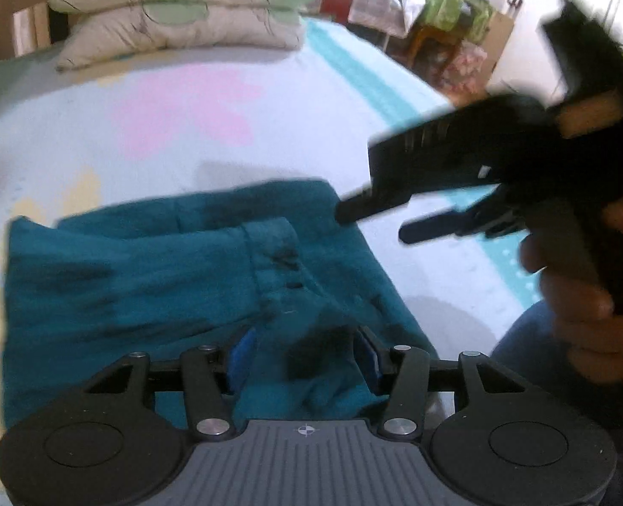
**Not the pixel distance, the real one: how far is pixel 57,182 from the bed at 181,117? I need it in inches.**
7.2 in

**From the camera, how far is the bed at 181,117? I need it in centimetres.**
37.4 cm

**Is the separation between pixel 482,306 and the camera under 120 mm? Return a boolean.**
false

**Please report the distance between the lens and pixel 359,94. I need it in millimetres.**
493 mm

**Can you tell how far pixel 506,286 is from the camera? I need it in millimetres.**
275 mm

